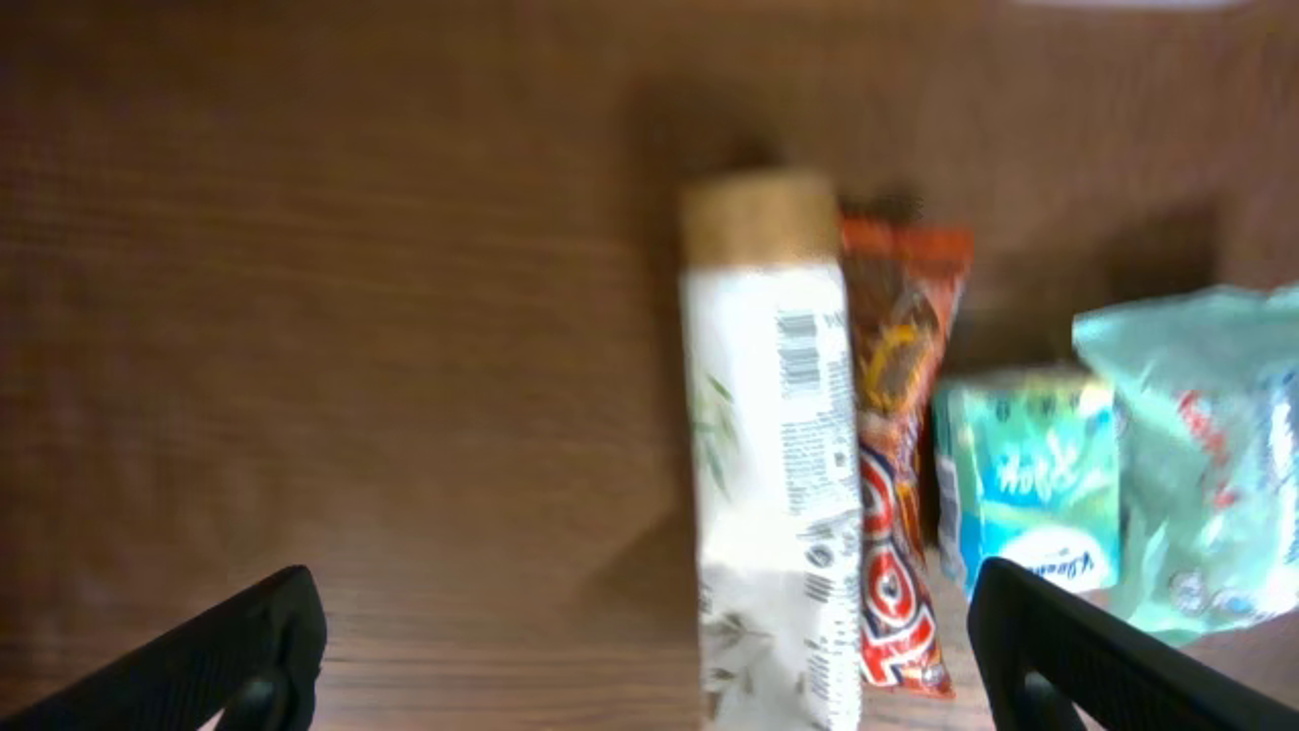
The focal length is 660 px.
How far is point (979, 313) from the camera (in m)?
0.240
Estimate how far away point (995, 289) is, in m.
0.239
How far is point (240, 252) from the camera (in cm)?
24.2
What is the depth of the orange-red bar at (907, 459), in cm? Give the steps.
Actual size ≈ 16.3 cm
Edge pixels: (907, 228), (907, 689)
Apparent size = 689 − 228 = 461 px
Distance from the camera = focal length × actual size / apparent size = 660 × 16.3 / 461 = 23.3 cm
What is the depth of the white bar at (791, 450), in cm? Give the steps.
Actual size ≈ 5.0 cm
Edge pixels: (692, 455), (855, 447)
Apparent size = √((855 − 692)² + (455 − 447)²) = 163 px
Distance from the camera = focal length × actual size / apparent size = 660 × 5.0 / 163 = 20.2 cm
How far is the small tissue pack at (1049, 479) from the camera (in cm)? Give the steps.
Actual size ≈ 5.7 cm
Edge pixels: (939, 487), (1119, 475)
Apparent size = √((1119 − 939)² + (487 − 475)²) = 180 px
Distance from the camera = focal length × actual size / apparent size = 660 × 5.7 / 180 = 20.9 cm
